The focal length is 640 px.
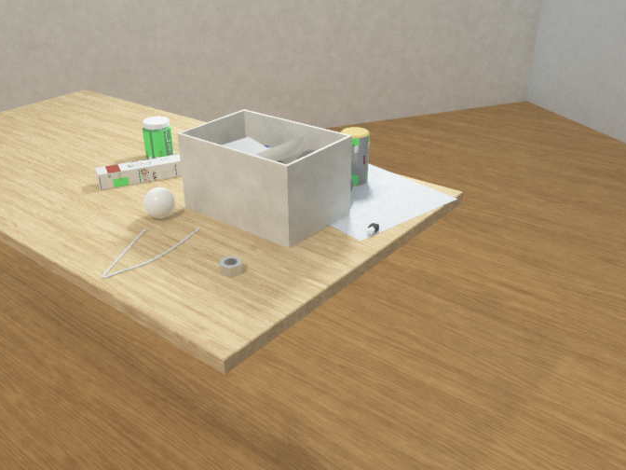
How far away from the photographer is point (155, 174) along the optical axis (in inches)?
60.17

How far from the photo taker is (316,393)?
2.16m

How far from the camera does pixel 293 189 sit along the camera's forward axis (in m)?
1.19

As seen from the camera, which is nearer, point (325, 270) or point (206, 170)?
point (325, 270)

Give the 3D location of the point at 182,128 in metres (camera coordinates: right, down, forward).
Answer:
(-0.385, -0.314, 1.875)

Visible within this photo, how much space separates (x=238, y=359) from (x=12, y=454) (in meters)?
1.32

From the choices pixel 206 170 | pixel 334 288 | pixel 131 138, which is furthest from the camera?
pixel 131 138

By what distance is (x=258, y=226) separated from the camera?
49.98 inches

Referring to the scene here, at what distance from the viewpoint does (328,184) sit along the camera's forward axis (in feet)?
4.19

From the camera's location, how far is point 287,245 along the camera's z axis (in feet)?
4.06

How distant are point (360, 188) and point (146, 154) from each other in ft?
1.87

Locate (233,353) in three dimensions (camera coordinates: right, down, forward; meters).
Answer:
(-0.119, 0.178, 0.959)

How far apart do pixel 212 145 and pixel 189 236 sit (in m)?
0.19

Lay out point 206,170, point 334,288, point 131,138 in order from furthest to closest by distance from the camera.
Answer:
1. point 131,138
2. point 206,170
3. point 334,288

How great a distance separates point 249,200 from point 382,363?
122.2 cm

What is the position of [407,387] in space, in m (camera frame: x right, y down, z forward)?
(0.317, 0.512, 2.189)

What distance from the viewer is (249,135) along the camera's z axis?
4.836 ft

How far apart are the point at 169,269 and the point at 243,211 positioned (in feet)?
0.66

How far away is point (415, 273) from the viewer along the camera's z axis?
282.8 cm

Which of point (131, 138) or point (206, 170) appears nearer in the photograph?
point (206, 170)

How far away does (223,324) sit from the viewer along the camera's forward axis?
1.02 metres

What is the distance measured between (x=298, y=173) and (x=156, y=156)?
579 millimetres
